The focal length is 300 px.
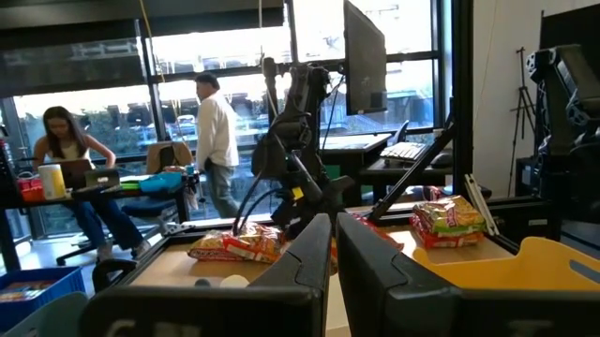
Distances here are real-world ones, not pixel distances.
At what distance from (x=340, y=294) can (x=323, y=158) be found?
2.507ft

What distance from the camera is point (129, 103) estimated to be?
313.1cm

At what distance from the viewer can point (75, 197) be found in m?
1.86

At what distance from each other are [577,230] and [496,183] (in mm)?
2745

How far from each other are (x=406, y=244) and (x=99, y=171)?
2.16 metres

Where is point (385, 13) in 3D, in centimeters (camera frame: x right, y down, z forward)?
(87.6, -167.4, 318.2)

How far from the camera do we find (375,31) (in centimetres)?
127.3

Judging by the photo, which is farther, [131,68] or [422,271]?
[131,68]

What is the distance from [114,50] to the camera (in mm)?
3026

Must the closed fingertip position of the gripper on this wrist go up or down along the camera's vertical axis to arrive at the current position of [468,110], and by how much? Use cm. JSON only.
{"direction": "up", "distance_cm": 15.8}

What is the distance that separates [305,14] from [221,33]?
33.64 inches

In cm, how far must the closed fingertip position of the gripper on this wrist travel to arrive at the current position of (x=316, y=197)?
42.3

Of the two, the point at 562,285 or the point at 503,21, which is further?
the point at 503,21

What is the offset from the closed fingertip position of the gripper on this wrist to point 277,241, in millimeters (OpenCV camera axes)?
(-62, 121, 505)

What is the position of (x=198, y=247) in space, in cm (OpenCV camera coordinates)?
(-21.5, 15.6, 62.5)

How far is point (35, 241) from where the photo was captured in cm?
321.3

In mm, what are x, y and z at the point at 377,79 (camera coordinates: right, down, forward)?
(319, -398, 1297)

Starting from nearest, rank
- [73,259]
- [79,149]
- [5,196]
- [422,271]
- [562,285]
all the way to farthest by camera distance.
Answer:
[422,271] → [562,285] → [5,196] → [79,149] → [73,259]

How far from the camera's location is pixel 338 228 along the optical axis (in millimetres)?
93

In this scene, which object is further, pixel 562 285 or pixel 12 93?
pixel 12 93

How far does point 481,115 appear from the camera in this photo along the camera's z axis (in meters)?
3.03

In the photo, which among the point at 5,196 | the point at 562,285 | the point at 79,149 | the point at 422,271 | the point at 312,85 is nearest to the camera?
the point at 422,271

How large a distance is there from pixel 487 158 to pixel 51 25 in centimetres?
456.0

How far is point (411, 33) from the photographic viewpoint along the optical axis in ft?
10.55

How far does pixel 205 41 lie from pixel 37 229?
267.4 centimetres

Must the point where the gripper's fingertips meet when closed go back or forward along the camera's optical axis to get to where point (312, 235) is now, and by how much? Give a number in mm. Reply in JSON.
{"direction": "back", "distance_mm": 24}

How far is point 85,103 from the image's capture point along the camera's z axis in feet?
10.21
